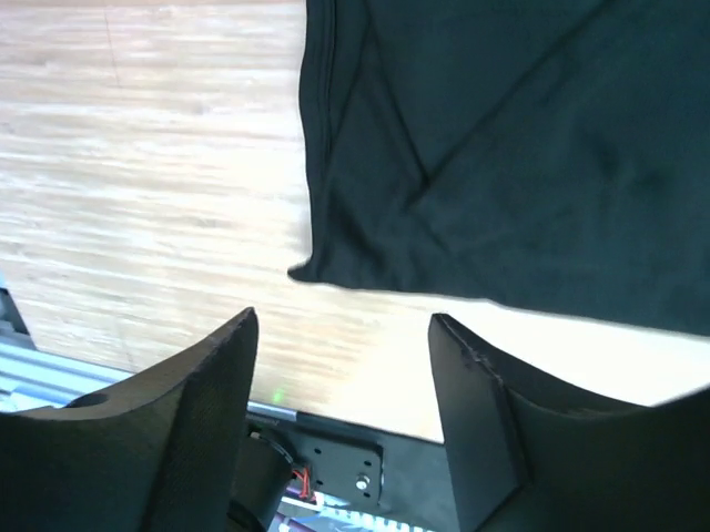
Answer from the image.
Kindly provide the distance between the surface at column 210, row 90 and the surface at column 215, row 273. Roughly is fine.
Around 12 centimeters, point to point.
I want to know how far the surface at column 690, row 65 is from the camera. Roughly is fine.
Depth: 17 centimeters.
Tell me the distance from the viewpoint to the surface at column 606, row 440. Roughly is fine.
The surface at column 606, row 440 sits about 5 centimeters away.
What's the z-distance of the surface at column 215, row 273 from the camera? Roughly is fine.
That's 29 centimeters.
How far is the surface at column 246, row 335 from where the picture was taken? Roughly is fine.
Maybe 13 centimeters.
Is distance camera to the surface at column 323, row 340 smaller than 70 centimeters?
yes
